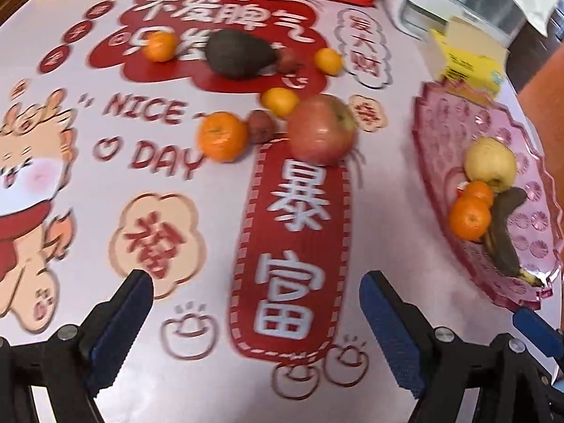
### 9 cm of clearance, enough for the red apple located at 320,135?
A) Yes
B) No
A)

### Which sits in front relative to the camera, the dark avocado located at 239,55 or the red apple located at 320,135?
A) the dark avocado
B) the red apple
B)

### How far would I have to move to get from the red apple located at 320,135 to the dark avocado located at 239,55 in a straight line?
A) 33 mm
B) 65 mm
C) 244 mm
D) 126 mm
D)

